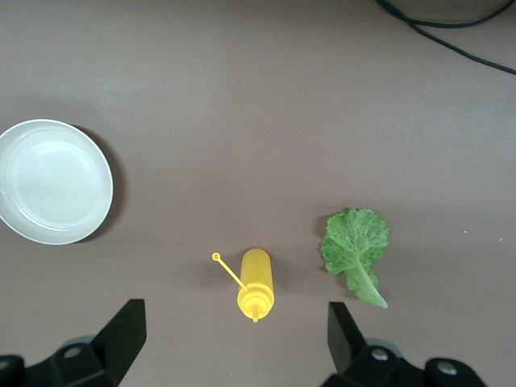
Estimate the position of the leaf with respect to the gripper's fingertips: three numbers x, y, z in inches, camera axes x forward, y right, z down. (13.8, 6.6, 0.7)
Please state where the yellow sauce bottle is relative to the camera as three numbers (x, y, z) in inches, using axes x forward, y right, z down. (15.3, -0.2, 5.1)
